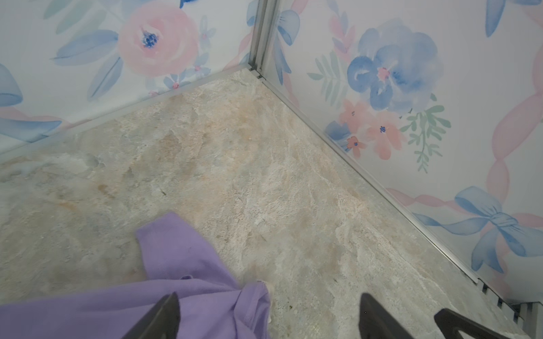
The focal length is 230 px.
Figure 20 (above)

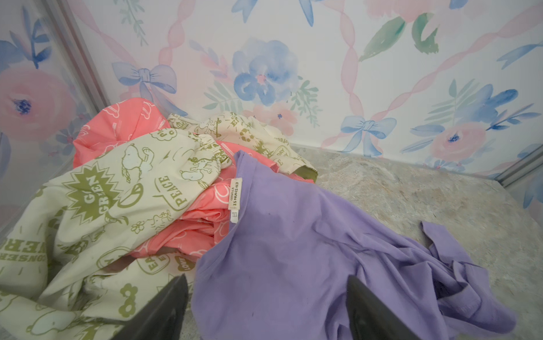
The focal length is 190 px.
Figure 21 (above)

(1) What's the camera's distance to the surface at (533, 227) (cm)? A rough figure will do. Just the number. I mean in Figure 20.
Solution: 37
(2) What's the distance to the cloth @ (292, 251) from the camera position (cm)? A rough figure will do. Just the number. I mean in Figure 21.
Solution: 25
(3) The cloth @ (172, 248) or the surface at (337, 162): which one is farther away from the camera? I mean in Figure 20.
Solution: surface at (337, 162)
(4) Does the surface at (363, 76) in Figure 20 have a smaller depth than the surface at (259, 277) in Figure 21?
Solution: nope
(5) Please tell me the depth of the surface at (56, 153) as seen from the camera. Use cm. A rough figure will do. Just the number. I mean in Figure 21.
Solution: 40
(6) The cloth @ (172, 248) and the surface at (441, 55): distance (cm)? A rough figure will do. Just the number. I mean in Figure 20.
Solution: 46
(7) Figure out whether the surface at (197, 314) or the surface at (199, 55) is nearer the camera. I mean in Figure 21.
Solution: surface at (197, 314)
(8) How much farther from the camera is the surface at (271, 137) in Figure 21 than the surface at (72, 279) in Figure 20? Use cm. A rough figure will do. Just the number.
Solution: 18
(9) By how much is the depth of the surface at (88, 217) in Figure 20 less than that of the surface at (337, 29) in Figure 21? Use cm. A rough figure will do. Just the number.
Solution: 10
